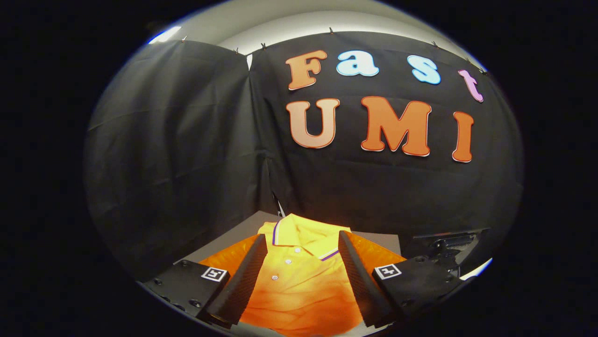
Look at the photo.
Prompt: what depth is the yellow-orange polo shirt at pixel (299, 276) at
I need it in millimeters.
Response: ~199 mm

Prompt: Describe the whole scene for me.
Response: A fisheye view shows a gripper with two dark jaws on either side of a yellow collared shirt laid out in front of it. Behind it hang black fabric sheets, with colorful letters spelling "Fast UMI" on the right-hand part. The edges of the frame are black from the round lens.

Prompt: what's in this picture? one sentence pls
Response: A wide fisheye shot of a yellow collared shirt between two gripper jaws, with a black fabric backdrop carrying the letters "Fast UMI".

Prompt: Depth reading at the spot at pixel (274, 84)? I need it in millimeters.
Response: ~827 mm

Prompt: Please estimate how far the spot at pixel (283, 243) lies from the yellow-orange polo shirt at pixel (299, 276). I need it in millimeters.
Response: ~98 mm

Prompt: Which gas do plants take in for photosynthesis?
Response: Carbon dioxide

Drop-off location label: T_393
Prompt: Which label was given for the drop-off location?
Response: The drop-off location label is T_393.

